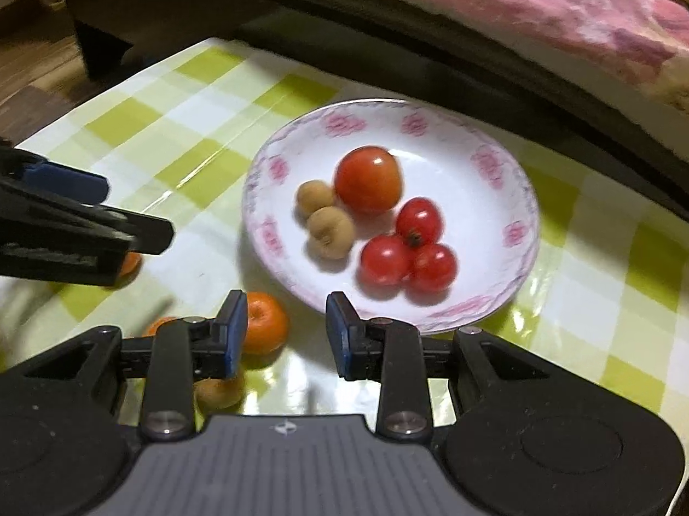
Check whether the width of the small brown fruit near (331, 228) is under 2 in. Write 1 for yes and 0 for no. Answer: 1
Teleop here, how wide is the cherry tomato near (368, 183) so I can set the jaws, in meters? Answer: 0.040 m wide.
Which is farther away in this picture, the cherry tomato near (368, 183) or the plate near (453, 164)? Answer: The plate, I'd say.
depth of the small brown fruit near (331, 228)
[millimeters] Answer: 220 mm.
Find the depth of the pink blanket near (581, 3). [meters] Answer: The camera is 0.186 m from the pink blanket near (581, 3).
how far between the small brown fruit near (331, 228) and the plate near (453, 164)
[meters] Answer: Around 0.113 m, point to point.
